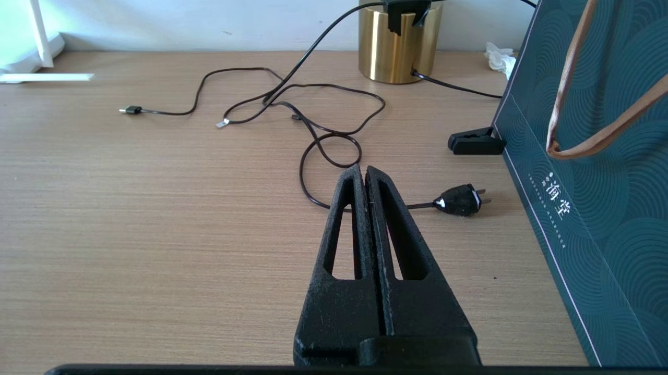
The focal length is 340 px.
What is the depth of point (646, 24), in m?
0.201
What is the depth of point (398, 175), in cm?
37.5
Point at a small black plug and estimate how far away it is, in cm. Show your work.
Position in the image: (460, 202)
Opposite edges: (456, 187), (467, 216)
Span in the image = √((467 − 456)² + (216 − 187)²) = 31 px
Physical span ≈ 3.0 cm
Depth = focal length × physical span / span in the image = 340 × 3.0 / 31 = 32.9 cm
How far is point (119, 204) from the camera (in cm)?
35.5
